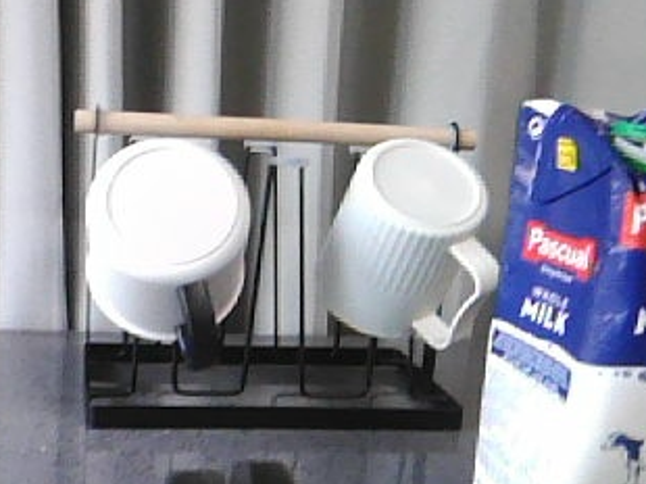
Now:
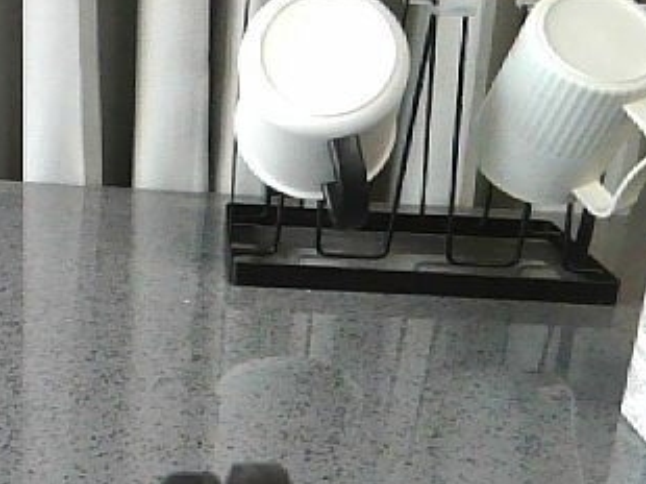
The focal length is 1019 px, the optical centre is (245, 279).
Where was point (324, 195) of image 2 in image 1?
[177, 336]
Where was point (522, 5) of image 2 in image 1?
[354, 152]
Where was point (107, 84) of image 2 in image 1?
out of view
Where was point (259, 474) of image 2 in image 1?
on the gripper
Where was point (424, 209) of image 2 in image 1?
[277, 340]
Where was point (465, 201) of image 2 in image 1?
[317, 331]
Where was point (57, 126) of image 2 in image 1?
out of view
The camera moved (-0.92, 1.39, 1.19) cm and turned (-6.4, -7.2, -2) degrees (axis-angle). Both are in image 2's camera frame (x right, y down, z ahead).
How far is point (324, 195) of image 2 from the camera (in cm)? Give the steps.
Match in image 1: (177, 336)
Lens distortion: small
Without the rotation = (177, 336) rotated by (6.4, 7.2, 2) degrees = (305, 222)
Disparity in y = 222 - 195 = 27 px
Pixels from centre = 222 - 279 = -57 px
Depth = (focal length · move down - pixels from centre · move ahead) / disparity = (1019 · 1.39 - (-57) · 1.19) / 27 = (1416.41 - (-67.83)) / 27 = 1484.24 / 27 = 55.0 cm
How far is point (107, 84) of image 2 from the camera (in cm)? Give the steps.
Match in image 1: out of view, so can't triangulate
Depth by eye ≈ 76.4 cm
